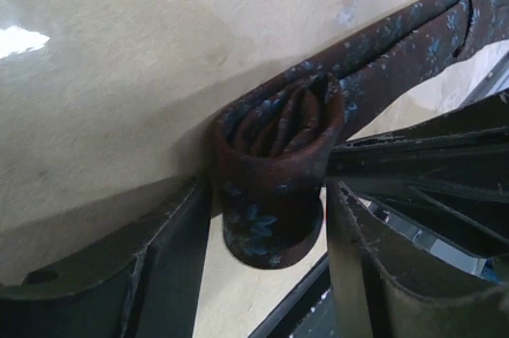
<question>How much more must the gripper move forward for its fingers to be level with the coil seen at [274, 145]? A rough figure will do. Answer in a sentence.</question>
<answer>The coil seen at [274, 145] lies ahead of the gripper tips, along the gripper axis, by 8 mm.</answer>
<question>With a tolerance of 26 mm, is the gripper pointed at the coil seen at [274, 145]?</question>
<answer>Yes.</answer>
